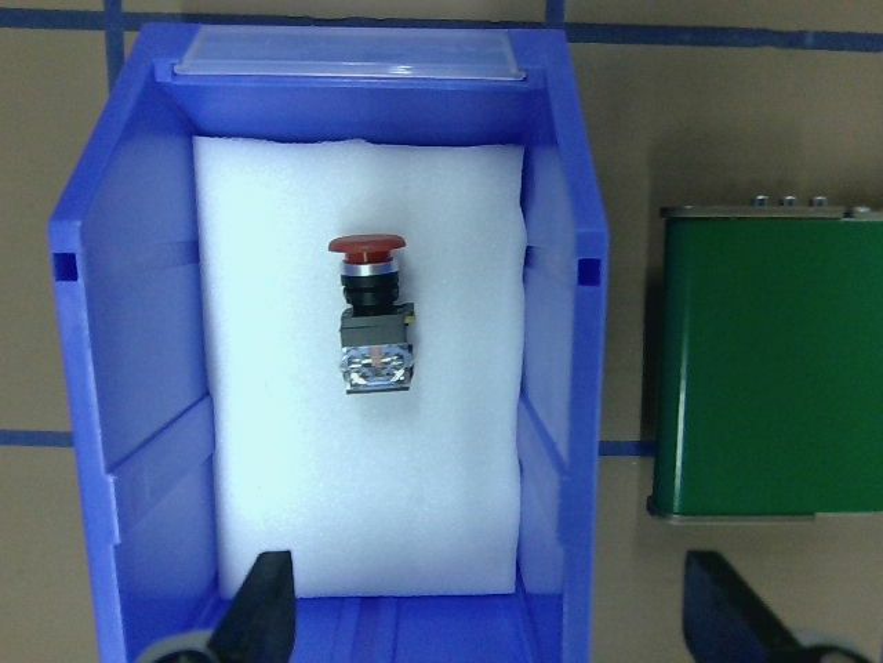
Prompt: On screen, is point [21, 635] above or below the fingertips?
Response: below

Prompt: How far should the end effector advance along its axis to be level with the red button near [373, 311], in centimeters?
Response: ~16.0 cm

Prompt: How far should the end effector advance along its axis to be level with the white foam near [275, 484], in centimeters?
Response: ~19.3 cm

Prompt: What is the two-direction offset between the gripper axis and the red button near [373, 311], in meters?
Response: 0.049 m to the left; 0.051 m up

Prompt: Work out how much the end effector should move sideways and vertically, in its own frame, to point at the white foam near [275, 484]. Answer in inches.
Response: 4.3 in to the left; 1.9 in down

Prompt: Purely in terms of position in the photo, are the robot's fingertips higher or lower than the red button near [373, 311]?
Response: lower

